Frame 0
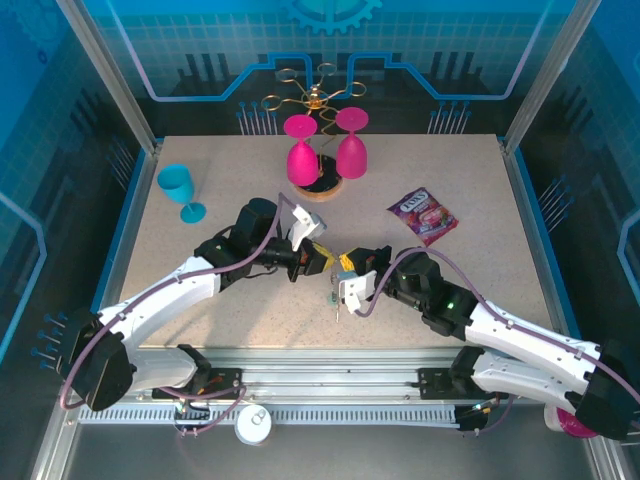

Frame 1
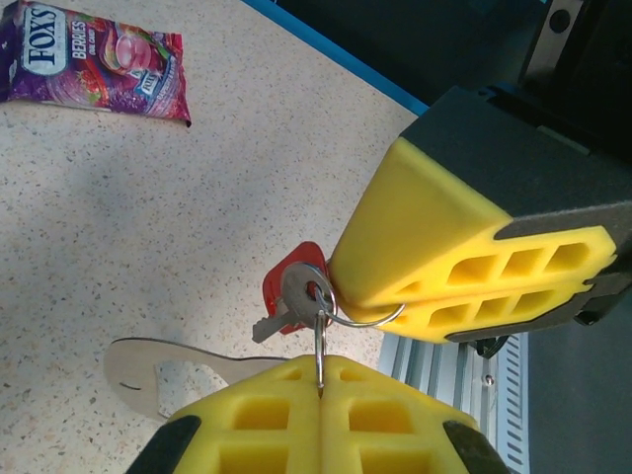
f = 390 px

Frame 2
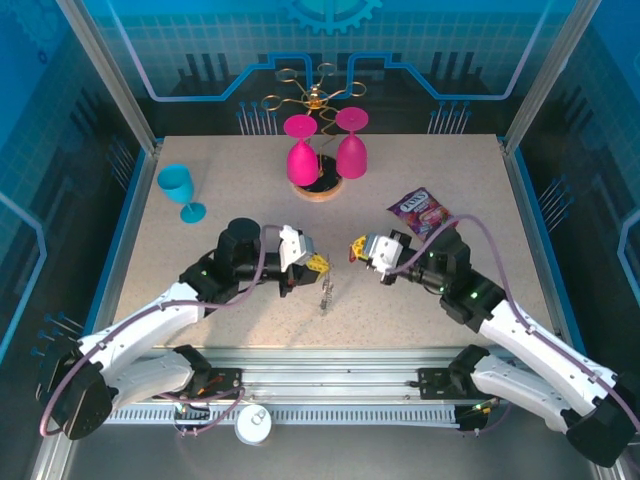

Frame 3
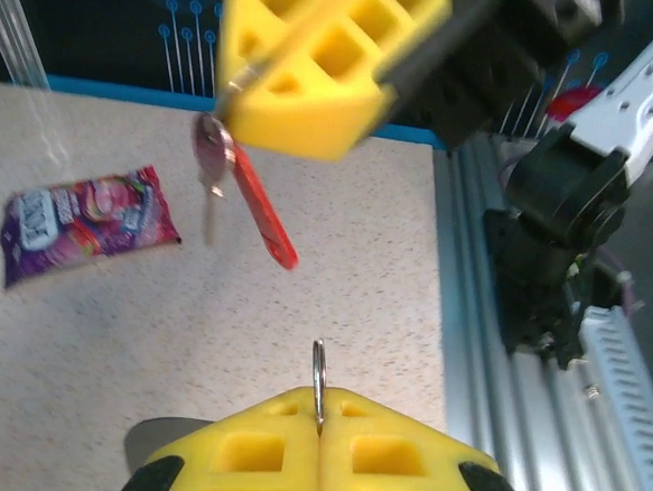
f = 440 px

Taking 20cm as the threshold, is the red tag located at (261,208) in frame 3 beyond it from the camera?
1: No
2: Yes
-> 1
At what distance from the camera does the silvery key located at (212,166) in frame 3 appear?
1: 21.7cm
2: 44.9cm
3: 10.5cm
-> 3
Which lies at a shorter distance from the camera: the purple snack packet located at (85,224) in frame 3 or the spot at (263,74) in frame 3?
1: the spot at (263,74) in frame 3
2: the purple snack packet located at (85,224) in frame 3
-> 1
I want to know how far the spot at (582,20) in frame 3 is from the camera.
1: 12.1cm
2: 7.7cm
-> 1
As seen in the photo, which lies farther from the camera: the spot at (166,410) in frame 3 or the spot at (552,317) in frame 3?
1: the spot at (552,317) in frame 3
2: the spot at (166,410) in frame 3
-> 1
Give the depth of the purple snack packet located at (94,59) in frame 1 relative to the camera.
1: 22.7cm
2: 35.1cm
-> 2
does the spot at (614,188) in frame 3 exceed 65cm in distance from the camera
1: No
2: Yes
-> 1
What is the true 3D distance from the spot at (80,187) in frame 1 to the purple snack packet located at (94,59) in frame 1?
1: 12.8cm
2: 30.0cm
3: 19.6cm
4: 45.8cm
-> 1
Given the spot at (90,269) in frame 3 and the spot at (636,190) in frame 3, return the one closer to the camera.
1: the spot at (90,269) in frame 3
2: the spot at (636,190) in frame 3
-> 1
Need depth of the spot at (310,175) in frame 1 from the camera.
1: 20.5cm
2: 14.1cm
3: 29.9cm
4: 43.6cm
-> 4
